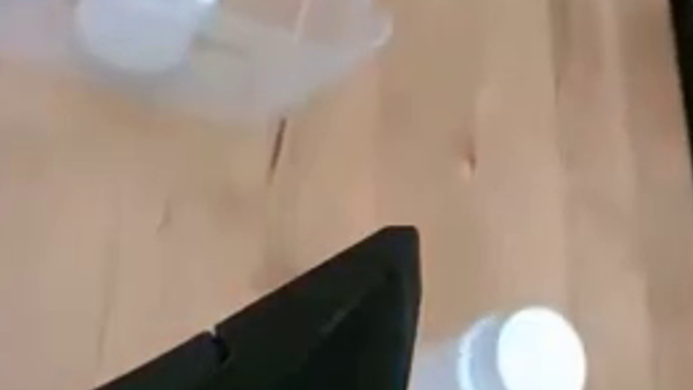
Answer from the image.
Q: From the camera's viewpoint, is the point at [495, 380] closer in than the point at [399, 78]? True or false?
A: True
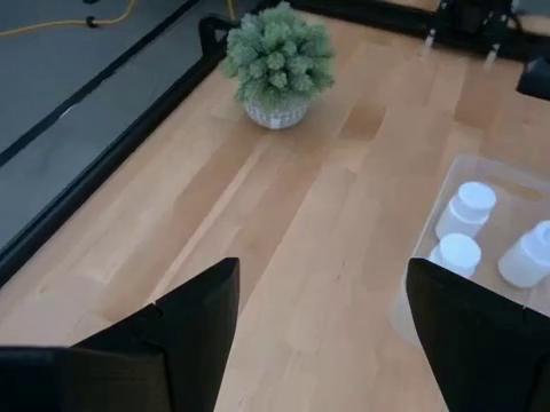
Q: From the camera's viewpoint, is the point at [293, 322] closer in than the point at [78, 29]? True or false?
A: True
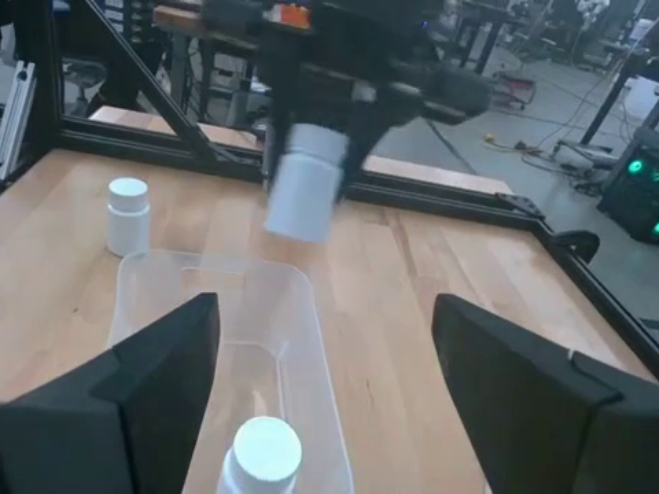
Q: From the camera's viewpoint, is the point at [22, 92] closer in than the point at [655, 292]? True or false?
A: True
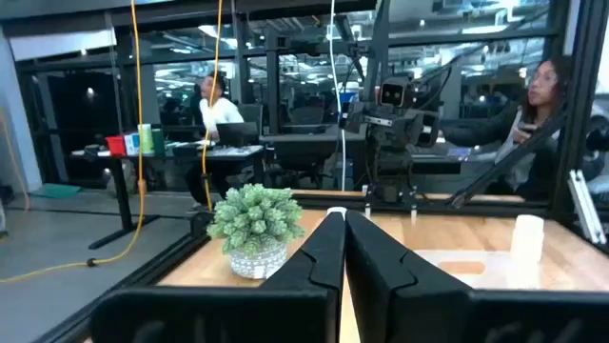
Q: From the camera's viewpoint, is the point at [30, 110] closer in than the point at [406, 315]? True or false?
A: False
